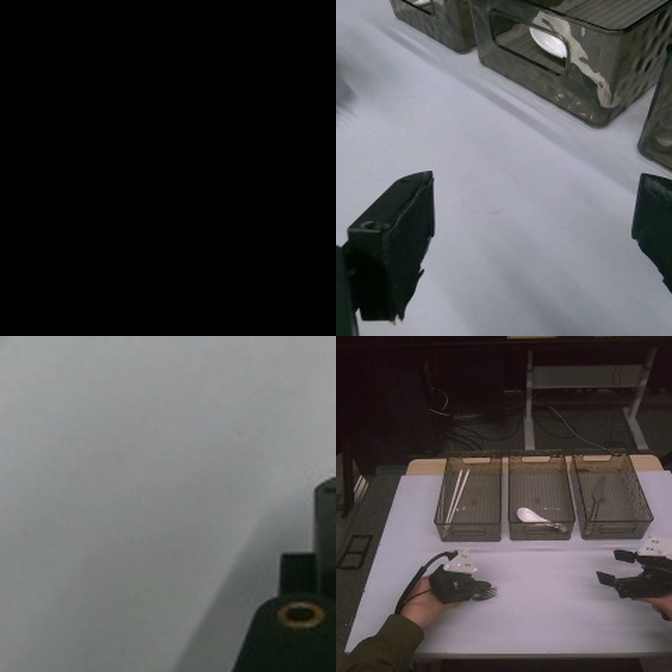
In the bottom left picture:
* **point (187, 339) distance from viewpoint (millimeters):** 146
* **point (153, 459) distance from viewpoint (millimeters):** 134
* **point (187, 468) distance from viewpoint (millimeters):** 131
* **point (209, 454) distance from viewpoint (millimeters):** 132
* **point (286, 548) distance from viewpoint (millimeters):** 120
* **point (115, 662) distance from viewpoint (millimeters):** 117
